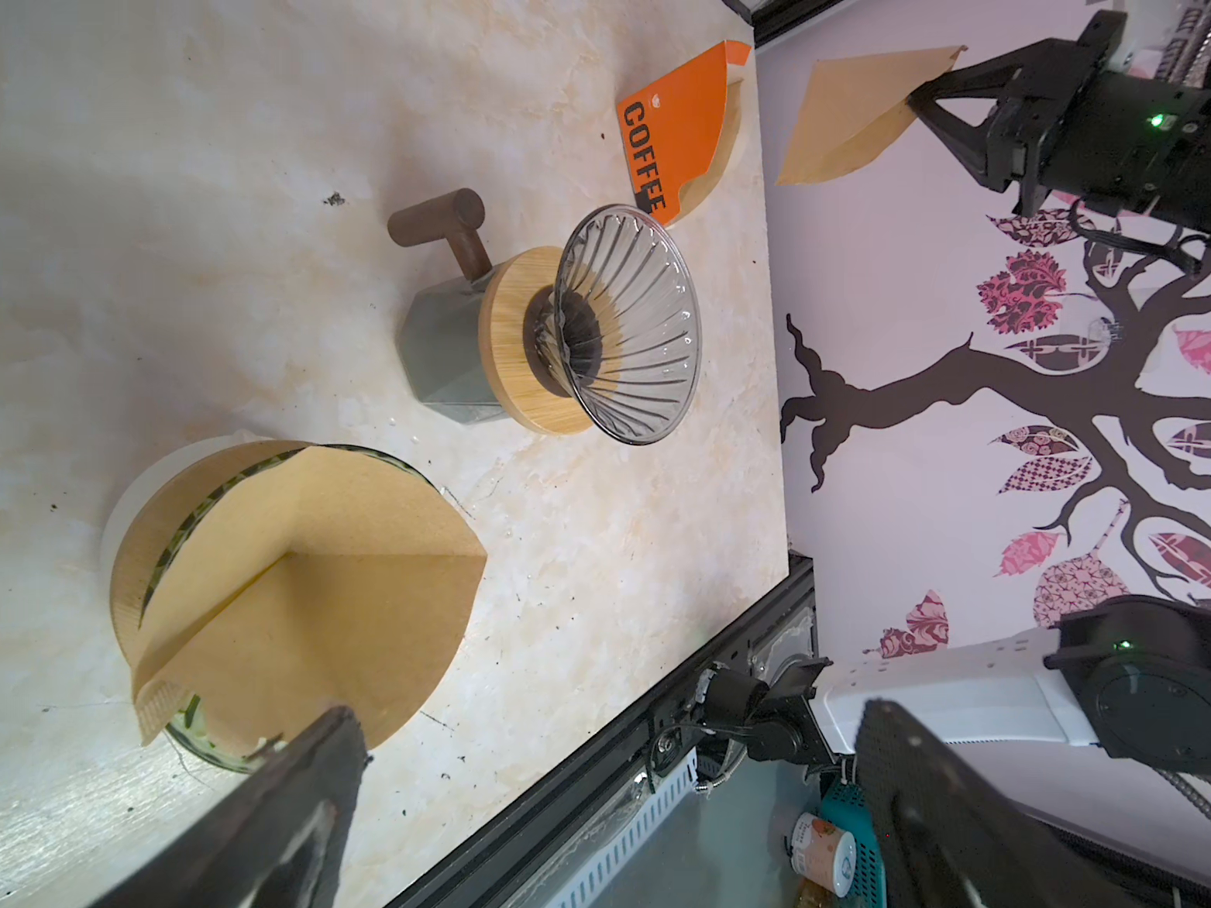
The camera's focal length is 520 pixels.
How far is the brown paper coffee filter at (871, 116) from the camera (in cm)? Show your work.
Real size ≈ 7.1 cm
Edge pixels: (865, 55), (876, 158)
Size in pixels = √((876 − 865)² + (158 − 55)²) = 104 px
Distance = focal length × real size ÷ size in pixels = 520 × 7.1 ÷ 104 = 35.5 cm
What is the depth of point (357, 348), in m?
0.319
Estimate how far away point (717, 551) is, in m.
0.619
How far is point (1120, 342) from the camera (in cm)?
54.9
